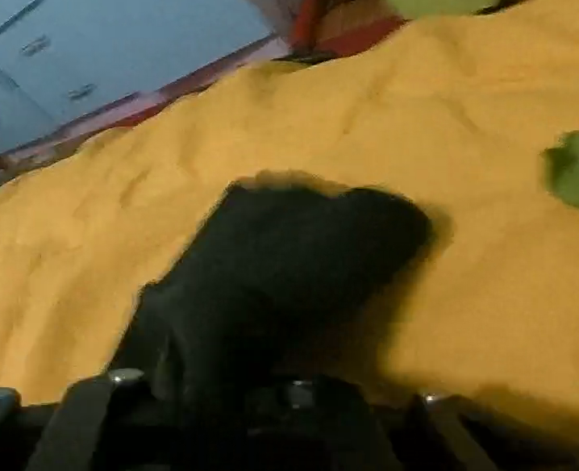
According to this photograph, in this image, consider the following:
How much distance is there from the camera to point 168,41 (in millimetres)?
1214

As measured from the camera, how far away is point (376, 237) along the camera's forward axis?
13.4 centimetres

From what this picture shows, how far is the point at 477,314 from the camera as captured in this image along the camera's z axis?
0.432ft

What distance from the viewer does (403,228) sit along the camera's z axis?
0.137m

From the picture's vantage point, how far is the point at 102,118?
58.94 inches

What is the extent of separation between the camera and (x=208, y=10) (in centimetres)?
112.2

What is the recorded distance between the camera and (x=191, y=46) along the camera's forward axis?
1217mm
